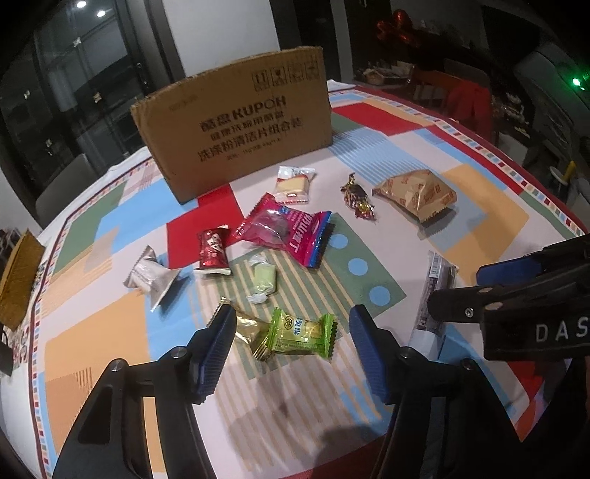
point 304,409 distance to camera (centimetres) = 12.1
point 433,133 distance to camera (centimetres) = 30.3
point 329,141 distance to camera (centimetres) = 29.2
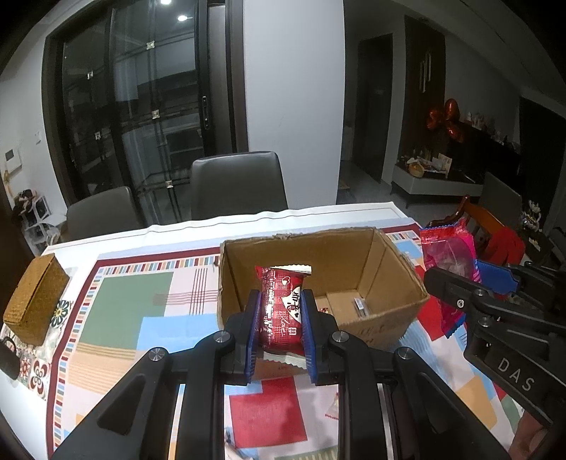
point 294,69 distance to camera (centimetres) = 93.6
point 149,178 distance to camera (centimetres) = 130.3
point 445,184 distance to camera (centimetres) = 192.8
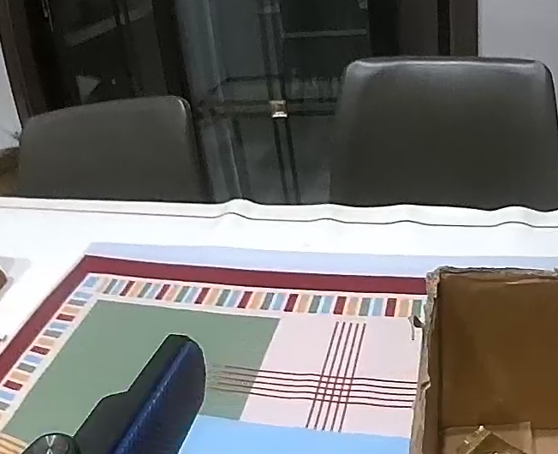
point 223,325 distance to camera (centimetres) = 50.2
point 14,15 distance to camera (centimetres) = 158.0
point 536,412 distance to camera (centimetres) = 31.3
